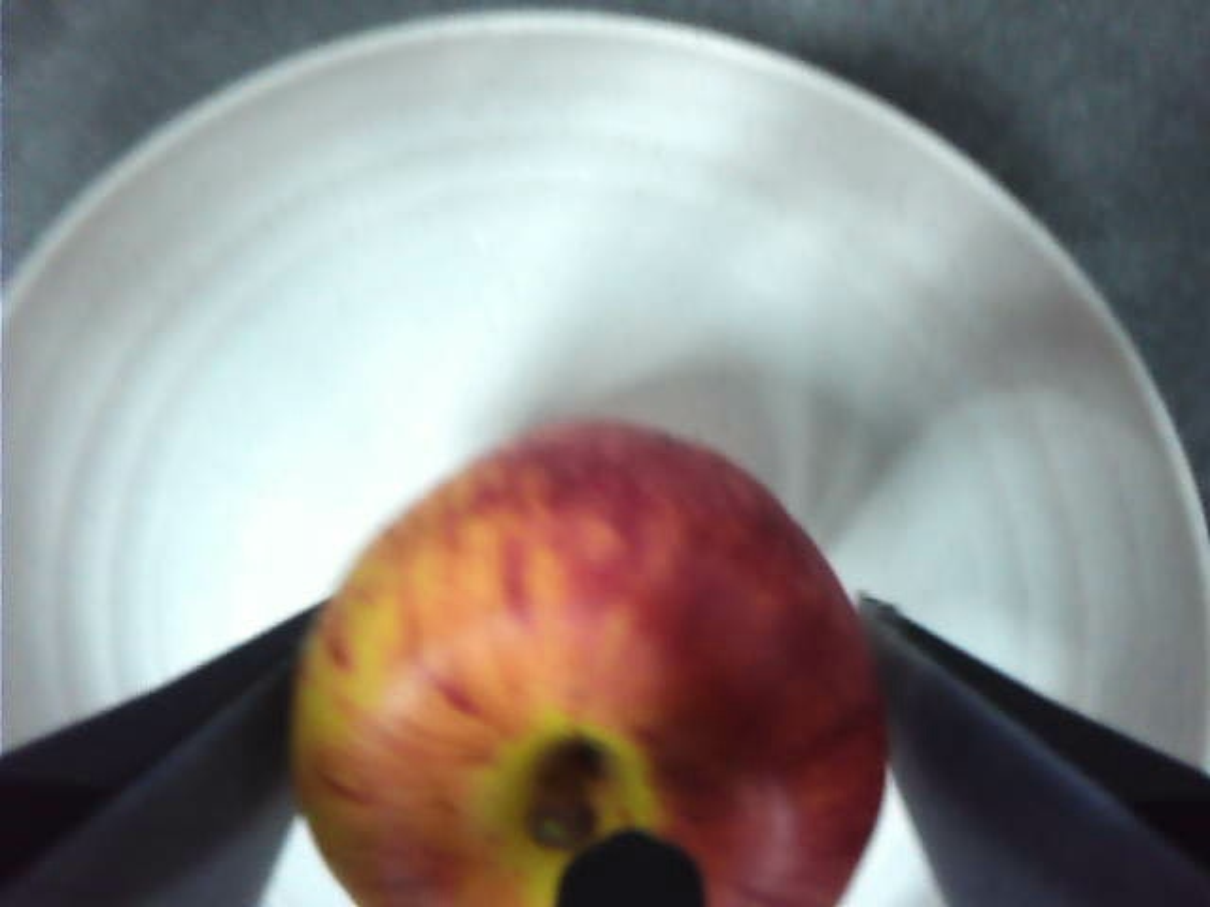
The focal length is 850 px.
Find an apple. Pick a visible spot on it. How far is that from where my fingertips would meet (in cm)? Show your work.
Where the fingertips would meet: pixel (619, 615), depth ≈ 13.4 cm
Apple: pixel (588, 662), depth ≈ 8.5 cm
Ahead = object depth − fingertip depth = 8.5 − 13.4 = -4.9 cm
Right of the fingertips ≈ -0.3 cm
Down from the fingertips ≈ -0.5 cm
Total distance = √(ahead² + right² + down²) = √((-4.9)² + (-0.3)² + (-0.5)²) = 4.9 cm
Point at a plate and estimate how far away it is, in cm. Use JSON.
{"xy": [380, 284], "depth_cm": 13.9}
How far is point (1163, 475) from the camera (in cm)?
12.8
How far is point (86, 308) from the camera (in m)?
0.135
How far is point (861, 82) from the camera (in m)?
0.140
